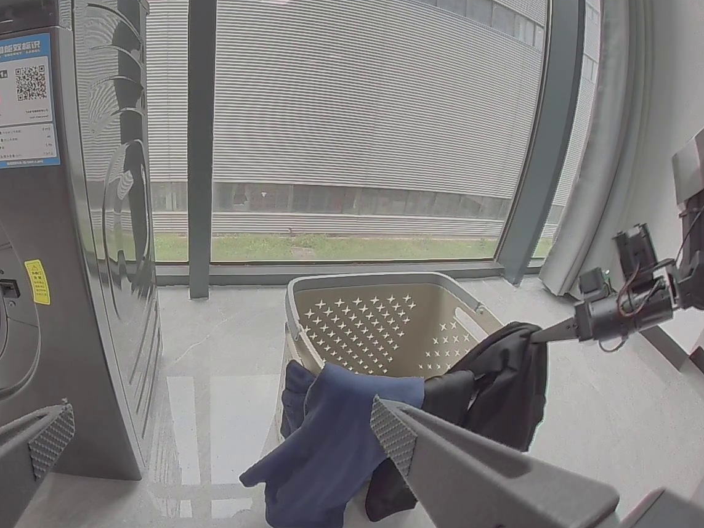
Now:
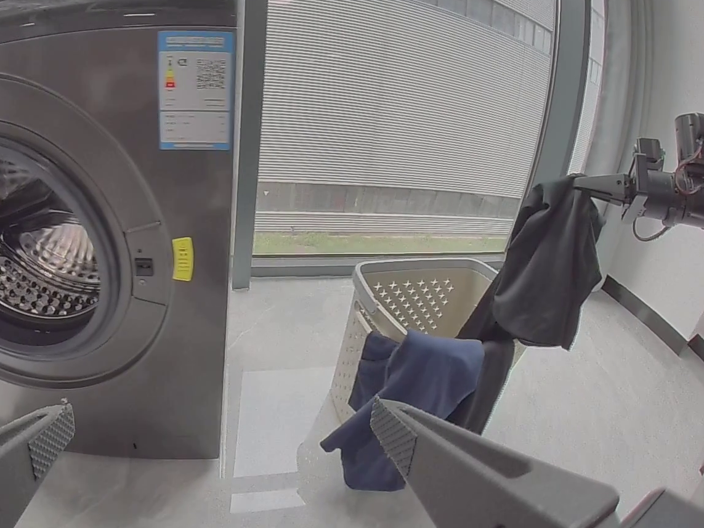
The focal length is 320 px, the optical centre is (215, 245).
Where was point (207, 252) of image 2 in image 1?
[63, 274]
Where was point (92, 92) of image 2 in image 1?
out of view
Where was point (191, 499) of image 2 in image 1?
[109, 520]
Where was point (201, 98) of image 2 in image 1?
[25, 111]
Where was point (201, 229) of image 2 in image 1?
[51, 250]
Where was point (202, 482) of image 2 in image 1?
[122, 502]
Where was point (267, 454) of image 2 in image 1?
[195, 478]
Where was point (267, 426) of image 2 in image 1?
[200, 448]
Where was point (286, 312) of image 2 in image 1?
[243, 323]
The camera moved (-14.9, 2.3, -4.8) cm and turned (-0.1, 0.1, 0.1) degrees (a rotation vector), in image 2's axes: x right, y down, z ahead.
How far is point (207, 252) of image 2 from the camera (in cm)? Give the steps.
Match in image 1: (63, 274)
Lens distortion: too large to triangulate
Depth ≈ 35.5 cm
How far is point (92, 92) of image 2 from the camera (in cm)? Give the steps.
Match in image 1: out of view, so can't triangulate
Depth ≈ 27.5 cm
